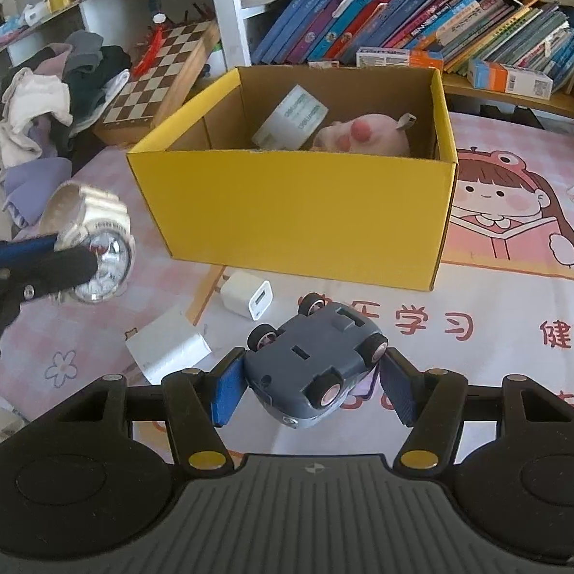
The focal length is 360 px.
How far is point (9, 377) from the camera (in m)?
0.249
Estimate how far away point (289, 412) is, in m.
0.121
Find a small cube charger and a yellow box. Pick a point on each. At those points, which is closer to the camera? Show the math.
Small cube charger: pixel (248, 295), depth ≈ 26.4 cm
Yellow box: pixel (366, 219), depth ≈ 24.0 cm
Depths: 24.0 < 26.4
Closer: yellow box
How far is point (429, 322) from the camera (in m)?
0.263
